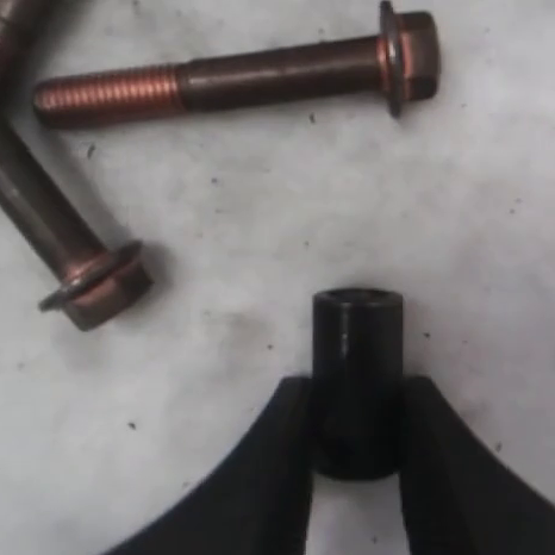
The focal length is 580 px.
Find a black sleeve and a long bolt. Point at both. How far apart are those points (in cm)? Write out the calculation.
Black sleeve: at (356, 343), depth ≈ 10.8 cm
Long bolt: at (237, 75), depth ≈ 11.1 cm
Gap across the image ≈ 5.5 cm
Depth gap = 11.1 - 10.8 = 0.3 cm
Distance = √(gap across the image² + depth gap²) = √(5.5² + 0.3²) = 5.5 cm
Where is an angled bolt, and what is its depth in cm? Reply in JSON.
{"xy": [51, 217], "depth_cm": 10.8}
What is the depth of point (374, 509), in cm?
13.3
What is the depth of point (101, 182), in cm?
12.3
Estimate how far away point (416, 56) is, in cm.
10.7
